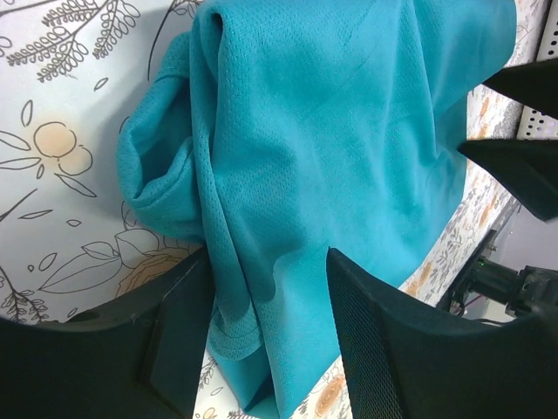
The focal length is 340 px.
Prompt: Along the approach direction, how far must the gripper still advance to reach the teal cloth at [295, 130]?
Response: 25 millimetres

